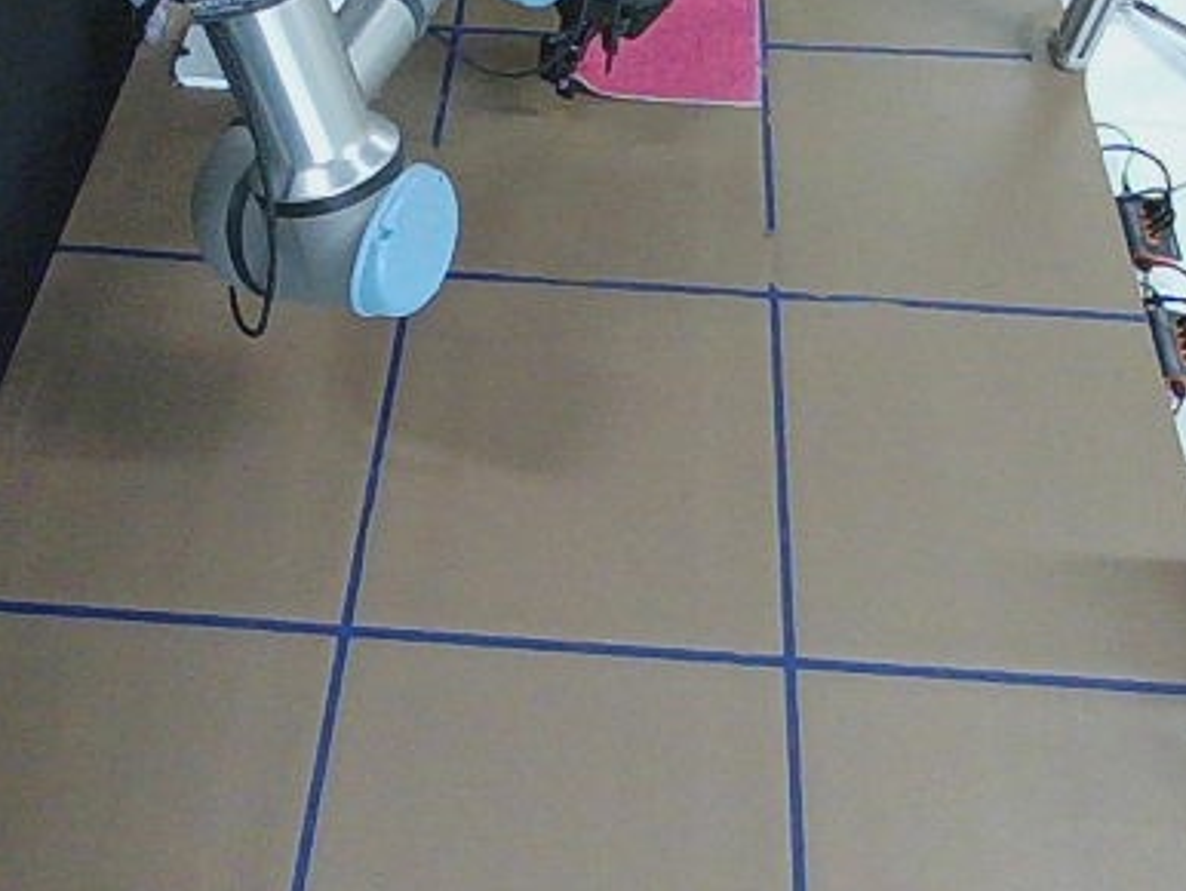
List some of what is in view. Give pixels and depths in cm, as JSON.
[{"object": "small orange connector box", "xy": [1147, 216], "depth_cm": 137.7}]
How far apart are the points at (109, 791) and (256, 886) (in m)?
0.15
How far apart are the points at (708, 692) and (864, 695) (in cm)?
13.7
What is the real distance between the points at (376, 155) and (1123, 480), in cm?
79.7
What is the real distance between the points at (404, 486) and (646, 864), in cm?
40.4
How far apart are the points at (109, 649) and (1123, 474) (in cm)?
97.4
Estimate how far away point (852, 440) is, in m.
1.13
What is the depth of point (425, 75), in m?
1.43
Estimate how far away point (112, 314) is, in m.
1.22
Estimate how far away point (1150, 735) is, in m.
0.97
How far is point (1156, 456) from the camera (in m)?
1.12
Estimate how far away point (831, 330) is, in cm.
121.3
